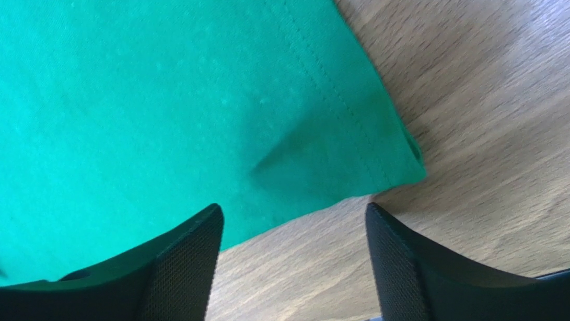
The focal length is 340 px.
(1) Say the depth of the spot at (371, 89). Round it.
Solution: 0.12 m
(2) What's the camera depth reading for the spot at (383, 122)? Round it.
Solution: 0.12 m
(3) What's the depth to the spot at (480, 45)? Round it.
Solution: 0.10 m
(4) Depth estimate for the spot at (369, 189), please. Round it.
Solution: 0.14 m
